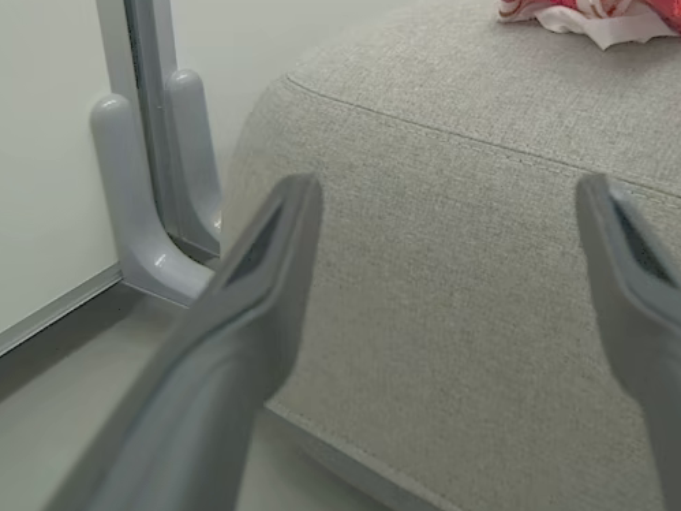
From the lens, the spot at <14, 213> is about 593 millimeters away.
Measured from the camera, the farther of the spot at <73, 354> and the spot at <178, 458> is the spot at <73, 354>.
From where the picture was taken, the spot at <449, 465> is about 388 millimeters away.
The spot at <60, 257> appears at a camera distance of 646 millimeters.
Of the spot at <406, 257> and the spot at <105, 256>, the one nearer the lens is the spot at <406, 257>.
